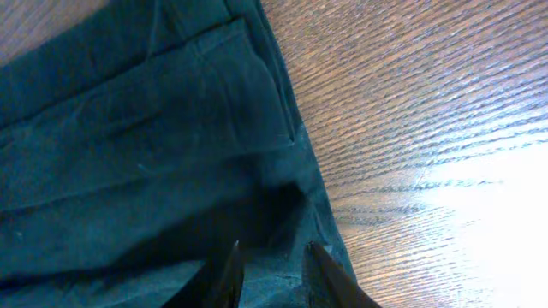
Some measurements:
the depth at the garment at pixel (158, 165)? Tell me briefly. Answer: Somewhere near 5.8 inches.
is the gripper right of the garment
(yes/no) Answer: yes
